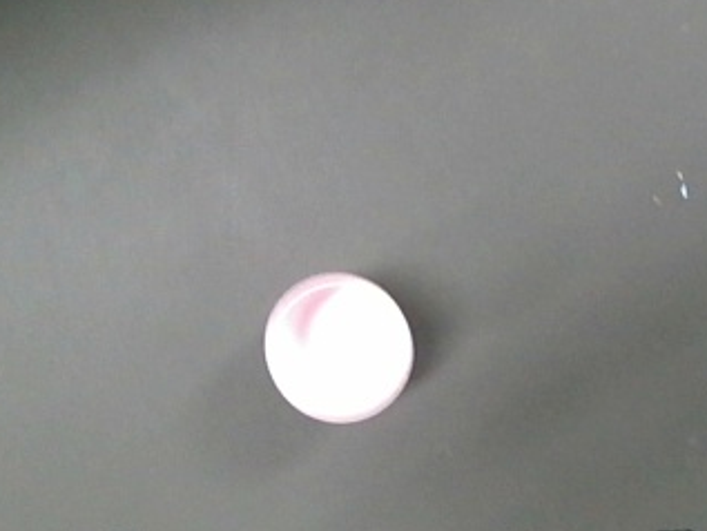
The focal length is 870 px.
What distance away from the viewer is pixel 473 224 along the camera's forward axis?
0.538 meters

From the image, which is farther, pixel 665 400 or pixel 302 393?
pixel 665 400

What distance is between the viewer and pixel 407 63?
0.529 meters

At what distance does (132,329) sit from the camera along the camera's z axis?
1.781ft

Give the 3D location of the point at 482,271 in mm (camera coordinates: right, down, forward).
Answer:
(82, 4, 540)

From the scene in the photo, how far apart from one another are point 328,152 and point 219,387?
0.159 m

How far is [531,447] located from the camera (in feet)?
1.803

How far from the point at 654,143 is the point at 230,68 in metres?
0.267

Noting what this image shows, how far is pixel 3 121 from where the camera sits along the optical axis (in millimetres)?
533

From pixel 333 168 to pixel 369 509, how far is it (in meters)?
0.217

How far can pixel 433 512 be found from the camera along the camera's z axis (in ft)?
1.814

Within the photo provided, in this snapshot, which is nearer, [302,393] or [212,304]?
[302,393]

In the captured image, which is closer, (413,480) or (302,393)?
(302,393)

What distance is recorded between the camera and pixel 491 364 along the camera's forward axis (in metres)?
0.546

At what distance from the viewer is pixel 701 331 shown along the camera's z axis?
54.4cm

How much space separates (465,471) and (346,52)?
0.897 ft

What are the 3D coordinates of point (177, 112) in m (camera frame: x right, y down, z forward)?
(-0.104, -0.091, 0.532)

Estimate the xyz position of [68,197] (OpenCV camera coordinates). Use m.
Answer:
(-0.168, -0.040, 0.537)

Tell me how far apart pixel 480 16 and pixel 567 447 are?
27.9 cm

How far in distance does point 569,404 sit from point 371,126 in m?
0.218

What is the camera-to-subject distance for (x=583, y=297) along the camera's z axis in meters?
0.542
